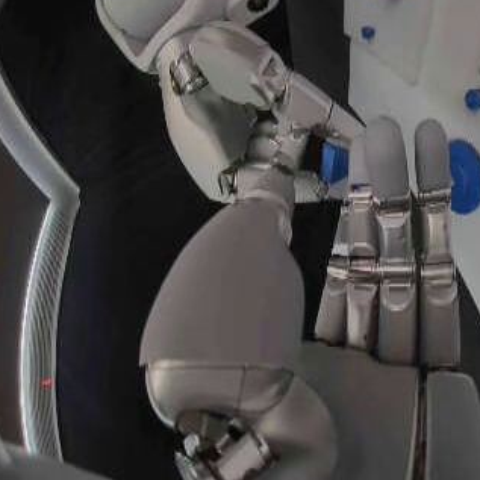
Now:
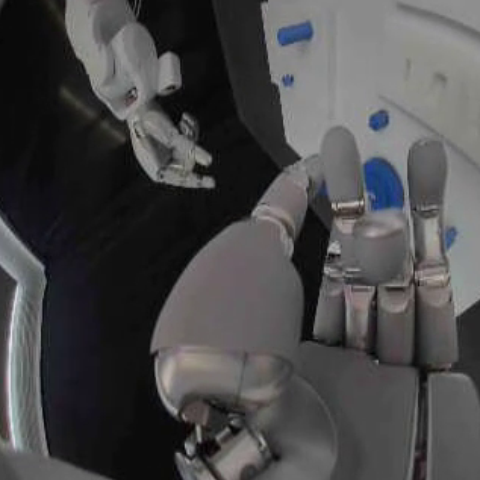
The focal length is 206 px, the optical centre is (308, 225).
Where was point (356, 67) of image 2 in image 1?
[456, 34]
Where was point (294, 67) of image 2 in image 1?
[377, 19]
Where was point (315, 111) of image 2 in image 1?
[394, 73]
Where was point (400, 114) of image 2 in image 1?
out of view
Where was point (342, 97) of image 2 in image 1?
[432, 64]
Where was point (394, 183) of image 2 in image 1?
[479, 173]
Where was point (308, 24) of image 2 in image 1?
out of view
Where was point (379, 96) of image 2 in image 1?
out of view
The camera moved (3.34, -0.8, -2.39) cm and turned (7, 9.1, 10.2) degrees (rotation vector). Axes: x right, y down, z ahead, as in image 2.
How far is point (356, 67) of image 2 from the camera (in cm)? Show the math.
Match in image 1: (456, 34)
Lens distortion: too large to triangulate
Depth by eye ≈ 17.4 cm
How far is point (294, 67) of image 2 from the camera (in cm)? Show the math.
Match in image 1: (377, 19)
Lens distortion: too large to triangulate
Depth by eye ≈ 23.9 cm
